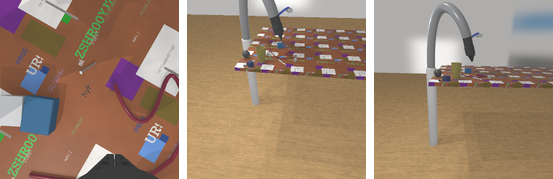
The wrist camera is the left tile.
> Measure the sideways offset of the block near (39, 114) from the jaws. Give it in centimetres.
Probably 9.2 cm left.
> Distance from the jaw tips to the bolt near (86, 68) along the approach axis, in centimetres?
12.4 cm in the pointing direction.
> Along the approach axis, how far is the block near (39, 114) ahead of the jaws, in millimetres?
Approx. 69 mm.
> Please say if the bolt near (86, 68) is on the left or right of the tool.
Left for the bolt near (86, 68).
